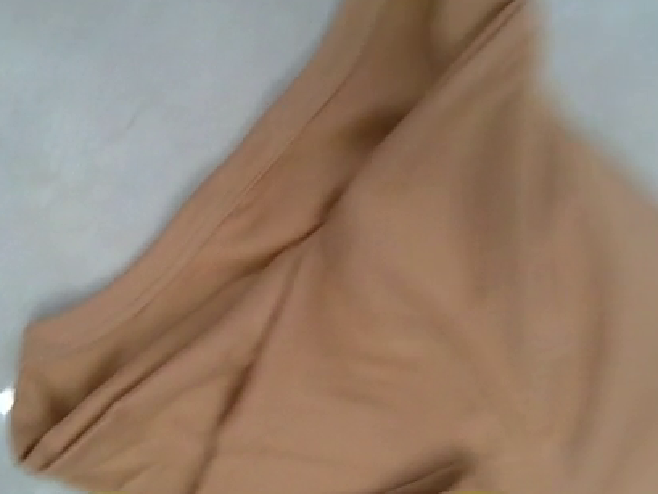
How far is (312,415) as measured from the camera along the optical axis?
220 millimetres

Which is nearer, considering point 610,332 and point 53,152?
point 53,152

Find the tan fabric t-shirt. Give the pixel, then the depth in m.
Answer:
(456, 317), 0.225 m

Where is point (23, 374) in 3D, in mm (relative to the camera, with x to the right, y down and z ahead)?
(-105, 43, 206)

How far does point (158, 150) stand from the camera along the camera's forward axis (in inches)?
8.29

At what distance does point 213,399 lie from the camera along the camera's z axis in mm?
215

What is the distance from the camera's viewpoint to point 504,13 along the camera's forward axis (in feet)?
0.731

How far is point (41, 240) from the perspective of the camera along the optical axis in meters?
0.207

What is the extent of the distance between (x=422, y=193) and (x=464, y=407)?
0.078m

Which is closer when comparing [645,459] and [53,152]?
[53,152]

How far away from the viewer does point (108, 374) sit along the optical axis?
211mm

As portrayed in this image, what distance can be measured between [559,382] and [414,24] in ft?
0.444

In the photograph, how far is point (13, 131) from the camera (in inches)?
8.04

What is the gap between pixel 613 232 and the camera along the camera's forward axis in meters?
0.231

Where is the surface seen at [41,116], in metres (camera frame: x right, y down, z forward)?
(-0.095, -0.043, 0.205)

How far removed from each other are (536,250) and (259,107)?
108 millimetres
